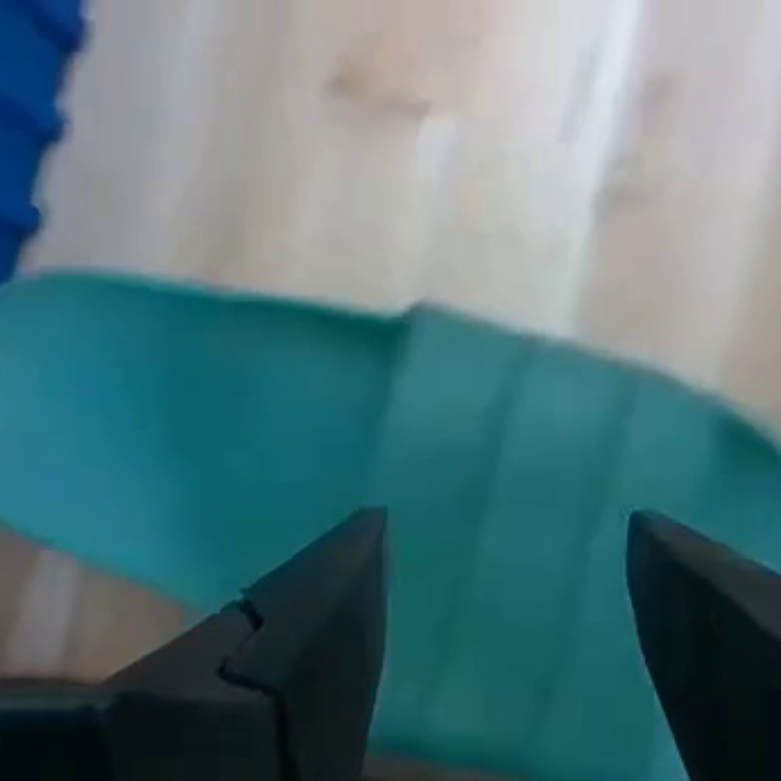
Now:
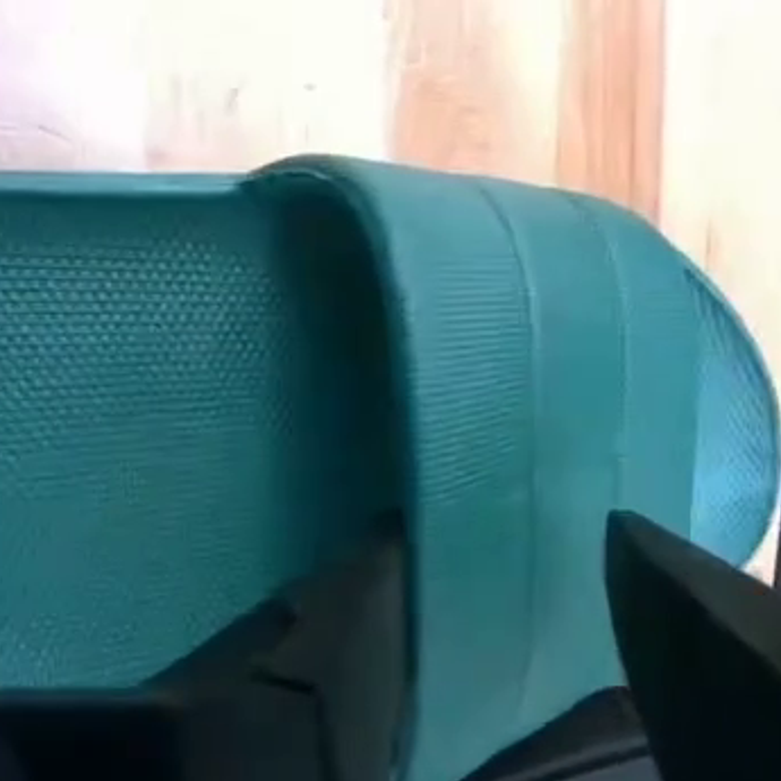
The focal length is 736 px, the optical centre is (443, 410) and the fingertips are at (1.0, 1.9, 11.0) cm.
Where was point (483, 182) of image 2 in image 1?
[539, 344]
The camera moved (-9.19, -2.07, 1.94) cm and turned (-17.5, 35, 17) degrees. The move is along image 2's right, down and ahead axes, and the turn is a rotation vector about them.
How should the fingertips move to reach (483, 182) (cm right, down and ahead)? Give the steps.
Match in image 1: (539, 344)
Lens distortion: small
Corrected for the turn = (539, 344) rotated by (17.5, -35, -17) degrees = (-23, 120)
Shift in x = -23 - 483 = -506 px
Pixels from centre = -23 - 443 = -466 px
Depth = (focal length · move right - pixels from centre · move ahead) / shift = (736 · (-9.19) - (-466) · 1.94) / (-506) = (-6763.84 - (-904.04)) / (-506) = -5859.8 / (-506) = 11.6 cm
Right of the camera = (x - centre x) · depth / focal length = (483 - 443) · 11.6 / 736 = 0.6 cm
Down from the camera = (y - centre y) · depth / focal length = (182 - 410) · 11.6 / 736 = -3.6 cm
From the fingertips = (right, down, depth) - fingertips = (0.6, -3.6, 11.6) - (1.0, 1.9, 11.0) = (-0.4, -5.5, 0.6) cm
Between the fingers? no
